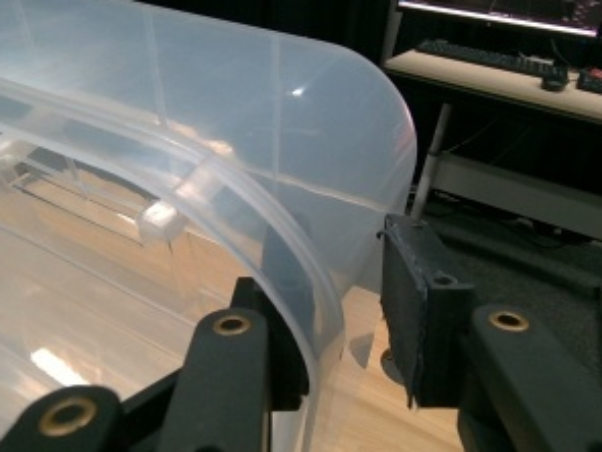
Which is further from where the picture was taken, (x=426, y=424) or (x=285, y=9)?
(x=285, y=9)

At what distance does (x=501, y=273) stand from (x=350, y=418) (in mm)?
1487

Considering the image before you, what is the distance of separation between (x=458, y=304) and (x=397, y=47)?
6.455 ft

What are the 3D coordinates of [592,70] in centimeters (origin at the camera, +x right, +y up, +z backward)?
(85.4, 45.5, -126.3)

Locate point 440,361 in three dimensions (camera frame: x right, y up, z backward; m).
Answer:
(0.023, -0.023, -0.074)

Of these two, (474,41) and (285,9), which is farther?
(285,9)

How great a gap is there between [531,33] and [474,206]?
89.0 cm

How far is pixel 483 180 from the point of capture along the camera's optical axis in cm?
158.0

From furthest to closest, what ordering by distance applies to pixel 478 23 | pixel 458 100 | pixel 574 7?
pixel 478 23, pixel 574 7, pixel 458 100

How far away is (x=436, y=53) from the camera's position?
126.9cm

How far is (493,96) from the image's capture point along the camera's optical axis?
973 mm

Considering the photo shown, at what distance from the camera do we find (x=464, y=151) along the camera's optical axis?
5.917 ft

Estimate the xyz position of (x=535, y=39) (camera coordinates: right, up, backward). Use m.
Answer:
(0.739, 0.586, -1.361)

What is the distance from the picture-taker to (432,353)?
0.074 metres

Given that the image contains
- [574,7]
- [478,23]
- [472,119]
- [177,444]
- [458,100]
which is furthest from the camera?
[472,119]

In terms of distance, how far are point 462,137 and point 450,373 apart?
1.846m

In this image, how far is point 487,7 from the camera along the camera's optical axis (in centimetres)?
129.3

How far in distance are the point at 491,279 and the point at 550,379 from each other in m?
1.715

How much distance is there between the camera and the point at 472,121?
1725 mm

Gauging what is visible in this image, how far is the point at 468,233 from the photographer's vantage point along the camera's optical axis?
1892 millimetres

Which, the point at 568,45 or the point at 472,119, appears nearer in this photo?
the point at 568,45

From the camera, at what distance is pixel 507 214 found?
1964mm

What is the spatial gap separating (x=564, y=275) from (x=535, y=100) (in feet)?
3.274
